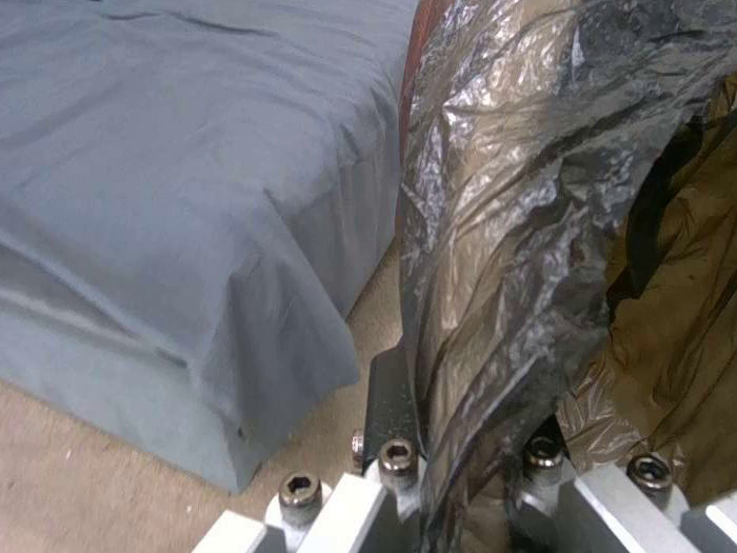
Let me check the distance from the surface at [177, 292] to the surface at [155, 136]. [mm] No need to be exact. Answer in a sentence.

The actual distance between the surface at [177, 292] and the surface at [155, 136] is close to 166 mm.

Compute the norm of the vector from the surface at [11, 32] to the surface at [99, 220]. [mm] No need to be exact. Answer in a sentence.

Going straight from the surface at [11, 32] to the surface at [99, 220] covers 457 mm.

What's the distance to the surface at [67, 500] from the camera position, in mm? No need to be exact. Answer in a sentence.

The estimated depth of the surface at [67, 500] from the camera is 624 mm.

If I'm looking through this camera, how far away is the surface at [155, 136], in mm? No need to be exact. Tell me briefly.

The scene depth at the surface at [155, 136] is 551 mm.

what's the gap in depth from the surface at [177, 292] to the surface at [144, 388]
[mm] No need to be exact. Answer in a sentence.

Relative to the camera, the surface at [144, 388] is deeper than the surface at [177, 292] by 131 mm.

